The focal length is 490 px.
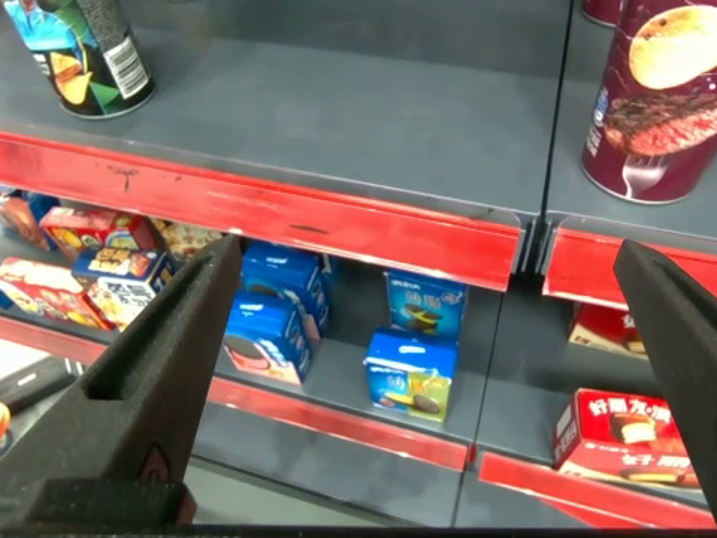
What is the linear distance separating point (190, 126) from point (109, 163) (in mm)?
59

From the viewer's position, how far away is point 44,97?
39.2 cm

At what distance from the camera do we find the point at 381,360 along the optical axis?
19.86 inches

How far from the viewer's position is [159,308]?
9.7cm

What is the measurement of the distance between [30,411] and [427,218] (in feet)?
4.851

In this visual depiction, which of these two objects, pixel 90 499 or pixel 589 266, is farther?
pixel 589 266

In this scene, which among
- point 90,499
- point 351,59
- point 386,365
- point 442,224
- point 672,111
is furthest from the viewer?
point 386,365

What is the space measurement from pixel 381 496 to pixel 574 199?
2.406 ft

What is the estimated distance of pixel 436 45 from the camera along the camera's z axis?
393 millimetres

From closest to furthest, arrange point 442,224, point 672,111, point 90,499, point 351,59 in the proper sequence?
1. point 90,499
2. point 672,111
3. point 442,224
4. point 351,59

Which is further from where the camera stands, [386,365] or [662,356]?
[386,365]

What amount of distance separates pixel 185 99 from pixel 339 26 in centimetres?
14.8

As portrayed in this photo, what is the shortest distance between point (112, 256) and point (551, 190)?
19.29 inches

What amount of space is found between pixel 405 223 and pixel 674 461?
0.380 metres

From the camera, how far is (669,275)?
0.335ft

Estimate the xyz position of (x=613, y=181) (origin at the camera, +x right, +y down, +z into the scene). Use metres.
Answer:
(0.140, -0.048, 0.258)

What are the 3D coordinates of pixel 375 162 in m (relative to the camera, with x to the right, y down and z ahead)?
(0.012, -0.067, 0.309)

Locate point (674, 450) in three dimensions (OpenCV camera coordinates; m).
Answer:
(0.296, 0.170, 0.437)

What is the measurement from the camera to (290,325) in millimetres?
520

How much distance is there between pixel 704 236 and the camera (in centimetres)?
23.9

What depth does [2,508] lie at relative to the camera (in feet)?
0.214

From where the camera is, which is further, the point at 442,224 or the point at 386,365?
the point at 386,365

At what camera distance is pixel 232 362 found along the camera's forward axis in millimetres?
580
